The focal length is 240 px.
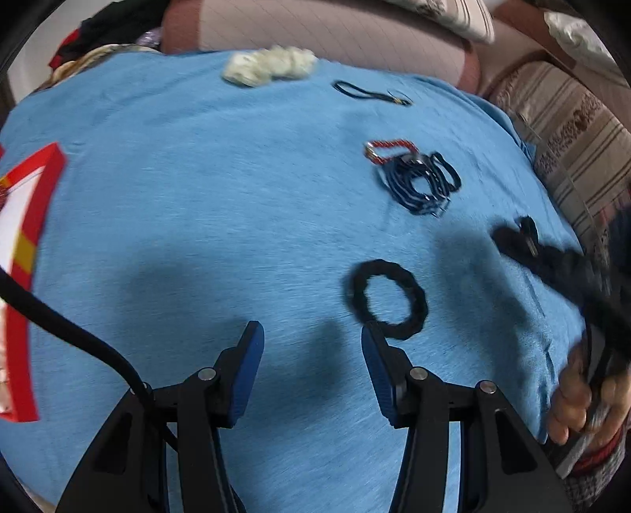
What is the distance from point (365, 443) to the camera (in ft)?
0.372

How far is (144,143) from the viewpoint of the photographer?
0.169 m

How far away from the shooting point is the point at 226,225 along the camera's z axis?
0.512 feet

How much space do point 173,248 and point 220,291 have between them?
45 millimetres

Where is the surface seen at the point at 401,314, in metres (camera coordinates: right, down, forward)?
(0.060, 0.034, 0.156)

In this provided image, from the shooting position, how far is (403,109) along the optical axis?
287 millimetres

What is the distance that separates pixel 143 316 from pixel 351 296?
13.4 cm

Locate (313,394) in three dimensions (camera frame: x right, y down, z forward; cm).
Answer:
(0.0, 7.3, 12.3)

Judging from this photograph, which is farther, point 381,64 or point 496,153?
point 381,64

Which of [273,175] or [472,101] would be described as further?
[472,101]

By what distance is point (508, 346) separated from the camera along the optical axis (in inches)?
6.30

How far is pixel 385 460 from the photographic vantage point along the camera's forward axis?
4.30 inches

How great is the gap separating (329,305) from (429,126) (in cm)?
30.4

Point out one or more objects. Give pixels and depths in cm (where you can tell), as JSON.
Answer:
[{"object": "blue cloth", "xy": [197, 197], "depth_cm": 16.0}, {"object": "fuzzy black ring-shaped hair tie", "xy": [389, 299]}]

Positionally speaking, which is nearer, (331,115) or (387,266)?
(387,266)

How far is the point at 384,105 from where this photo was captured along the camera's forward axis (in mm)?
277

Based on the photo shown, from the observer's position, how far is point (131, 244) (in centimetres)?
13.4

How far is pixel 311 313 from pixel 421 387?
0.086 meters
